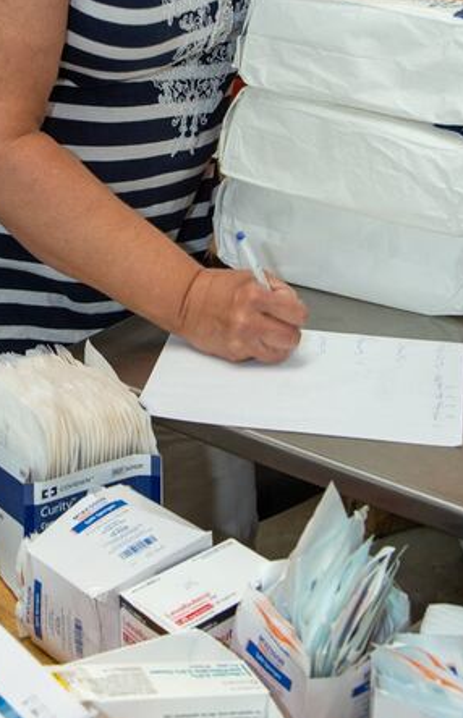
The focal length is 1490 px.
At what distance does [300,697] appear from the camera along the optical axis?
934 millimetres

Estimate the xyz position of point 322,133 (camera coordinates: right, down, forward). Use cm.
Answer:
(9, -22, 141)

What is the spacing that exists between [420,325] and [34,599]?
0.53 m

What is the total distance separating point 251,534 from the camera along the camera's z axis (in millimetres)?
1565

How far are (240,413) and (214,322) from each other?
86 mm

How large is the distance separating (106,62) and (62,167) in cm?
15

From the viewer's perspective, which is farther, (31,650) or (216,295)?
(216,295)

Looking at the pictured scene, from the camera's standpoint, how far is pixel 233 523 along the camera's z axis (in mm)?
1511

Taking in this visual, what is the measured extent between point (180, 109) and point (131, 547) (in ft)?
1.86

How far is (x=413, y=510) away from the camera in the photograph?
117 cm

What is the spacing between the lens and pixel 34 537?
1042 millimetres

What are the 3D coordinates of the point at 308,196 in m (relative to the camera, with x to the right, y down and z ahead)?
(0.07, -0.16, 1.43)

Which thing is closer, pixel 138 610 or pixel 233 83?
pixel 138 610

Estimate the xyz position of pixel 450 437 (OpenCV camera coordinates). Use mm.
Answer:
(179, 63, 1233)

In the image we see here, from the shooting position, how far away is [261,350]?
1.30m

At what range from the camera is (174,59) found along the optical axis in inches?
55.3

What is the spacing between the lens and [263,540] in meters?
2.46

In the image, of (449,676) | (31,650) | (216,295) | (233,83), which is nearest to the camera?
(449,676)

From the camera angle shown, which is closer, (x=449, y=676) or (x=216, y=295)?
(x=449, y=676)

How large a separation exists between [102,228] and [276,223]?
0.26m

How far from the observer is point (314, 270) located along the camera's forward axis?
1.47 m

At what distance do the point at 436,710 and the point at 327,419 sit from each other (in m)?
0.41

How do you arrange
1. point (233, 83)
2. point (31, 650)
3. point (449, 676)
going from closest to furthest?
1. point (449, 676)
2. point (31, 650)
3. point (233, 83)
